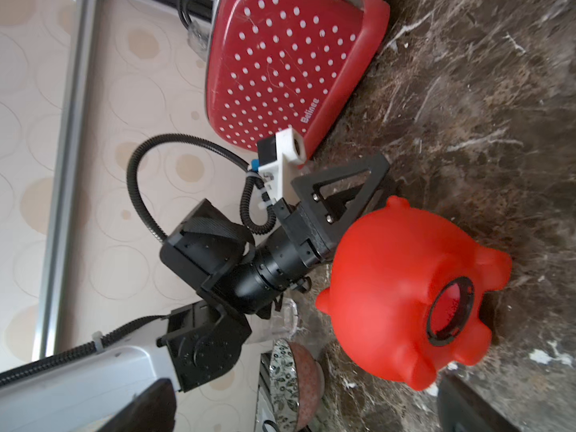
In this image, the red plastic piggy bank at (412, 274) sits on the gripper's right.
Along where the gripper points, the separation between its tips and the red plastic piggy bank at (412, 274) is 6 centimeters.
